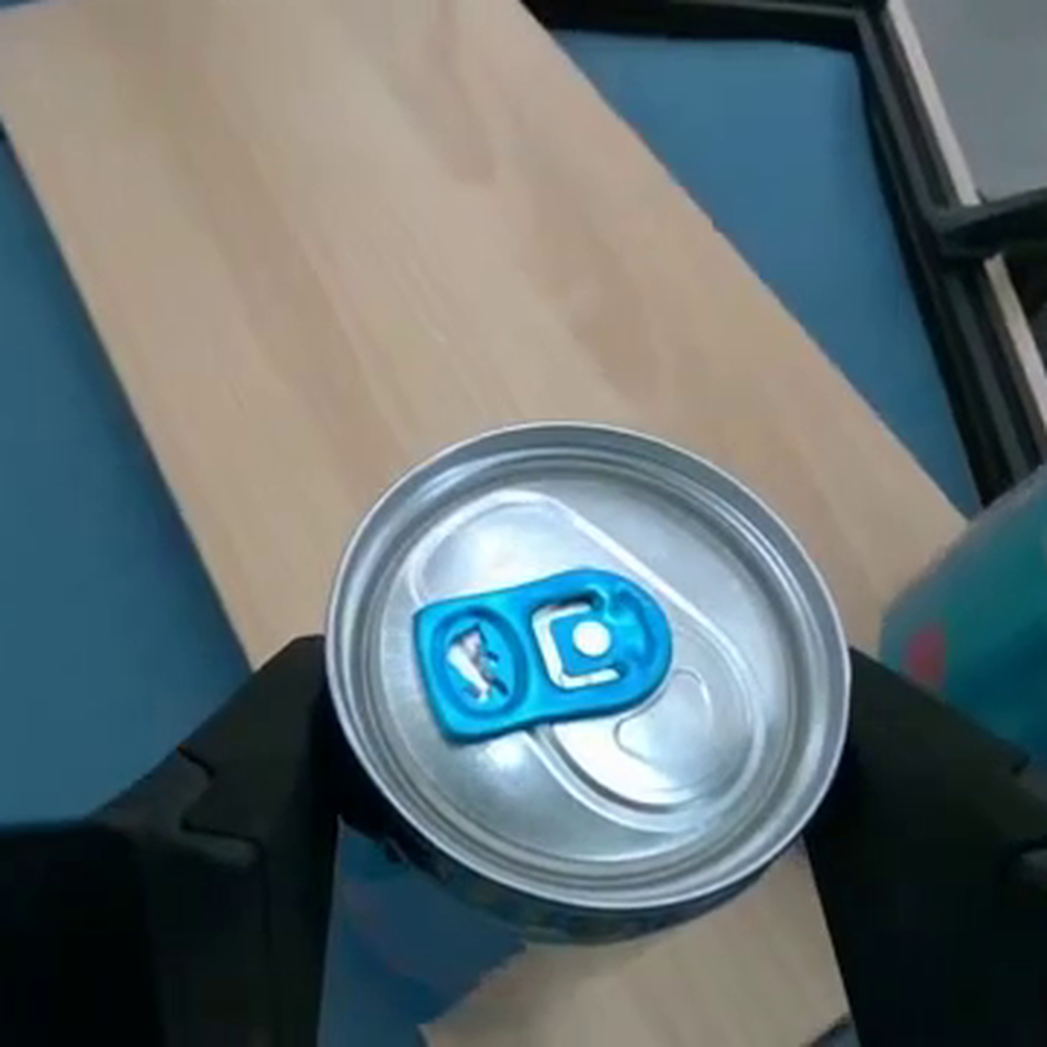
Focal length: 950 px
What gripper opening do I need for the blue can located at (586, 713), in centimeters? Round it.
Something like 5 cm.

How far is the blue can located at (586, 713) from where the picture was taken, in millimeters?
About 94 mm.

